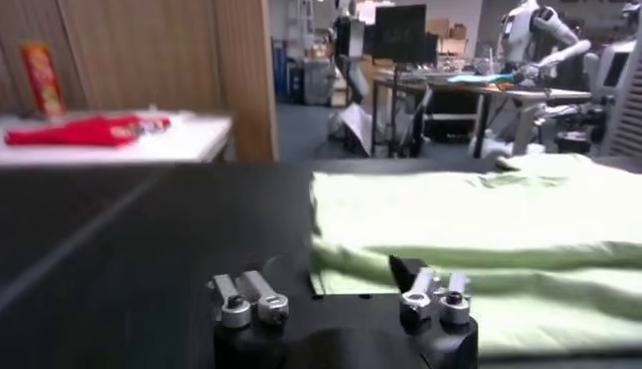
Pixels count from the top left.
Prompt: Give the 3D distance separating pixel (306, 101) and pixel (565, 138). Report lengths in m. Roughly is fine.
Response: 4.4 m

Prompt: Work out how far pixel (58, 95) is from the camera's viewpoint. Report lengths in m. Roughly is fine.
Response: 1.0 m

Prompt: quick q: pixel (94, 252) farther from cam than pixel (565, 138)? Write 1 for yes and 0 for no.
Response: 0

